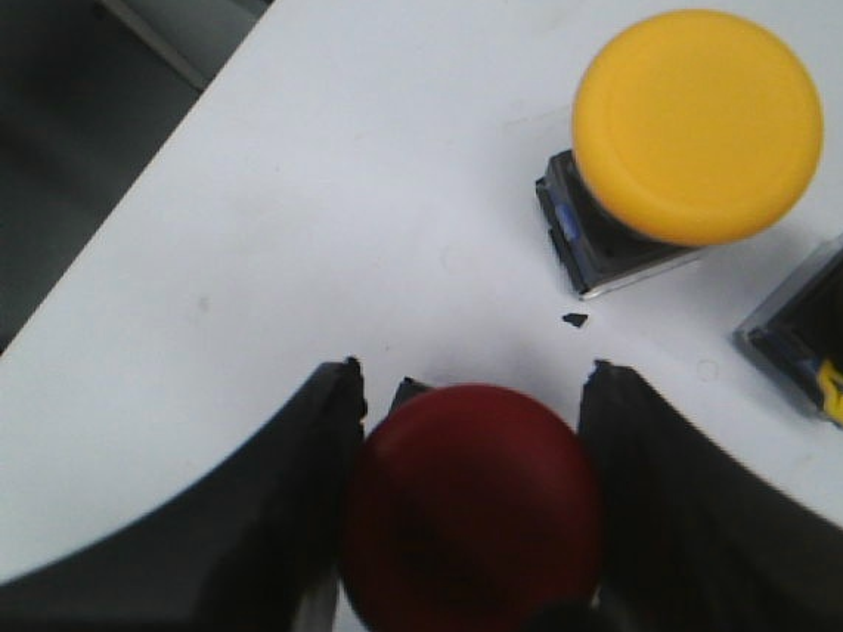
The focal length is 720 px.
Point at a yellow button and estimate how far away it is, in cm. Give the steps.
Location: (700, 124)
Opposite edges: (573, 127), (821, 127)
Apparent size = 821 - 573 = 248 px
Physical size ≈ 3.7 cm
Distance = focal length · physical size / apparent size = 720 · 3.7 / 248 = 10.7 cm
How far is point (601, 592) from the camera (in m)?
0.106
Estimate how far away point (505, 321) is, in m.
0.181
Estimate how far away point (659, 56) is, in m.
0.114
